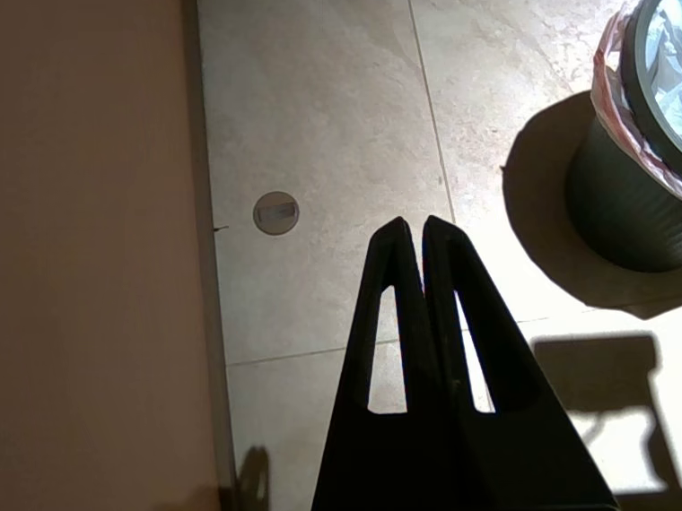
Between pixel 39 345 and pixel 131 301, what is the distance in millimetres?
133

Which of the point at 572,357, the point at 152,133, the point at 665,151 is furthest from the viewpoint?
the point at 572,357

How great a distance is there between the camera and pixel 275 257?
74.1cm

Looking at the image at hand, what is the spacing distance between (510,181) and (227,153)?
1.225 feet

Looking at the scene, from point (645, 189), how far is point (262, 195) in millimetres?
450

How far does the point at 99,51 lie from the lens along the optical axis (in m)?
0.471

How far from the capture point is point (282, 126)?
31.37 inches

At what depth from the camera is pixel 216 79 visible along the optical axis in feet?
2.704

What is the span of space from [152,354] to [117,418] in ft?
0.283

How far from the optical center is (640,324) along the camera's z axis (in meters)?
0.690

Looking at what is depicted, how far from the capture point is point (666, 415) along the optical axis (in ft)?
2.156

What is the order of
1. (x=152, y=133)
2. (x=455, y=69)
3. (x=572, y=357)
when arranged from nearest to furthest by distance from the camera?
(x=152, y=133) → (x=572, y=357) → (x=455, y=69)

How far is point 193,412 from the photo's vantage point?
1.903 ft

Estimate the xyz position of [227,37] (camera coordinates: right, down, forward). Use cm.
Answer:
(-16.0, -31.1, 84.5)

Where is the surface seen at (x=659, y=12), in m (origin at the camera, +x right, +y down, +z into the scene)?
(0.280, -0.214, 0.505)

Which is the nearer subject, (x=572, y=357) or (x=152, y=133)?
(x=152, y=133)

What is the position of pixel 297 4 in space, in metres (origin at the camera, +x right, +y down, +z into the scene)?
(-0.062, -0.364, 0.858)

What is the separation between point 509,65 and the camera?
810 millimetres

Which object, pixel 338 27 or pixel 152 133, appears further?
pixel 338 27

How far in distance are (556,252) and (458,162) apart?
0.563 ft

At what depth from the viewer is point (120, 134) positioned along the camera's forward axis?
49.4 cm

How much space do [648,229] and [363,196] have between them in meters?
0.336

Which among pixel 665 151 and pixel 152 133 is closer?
pixel 665 151
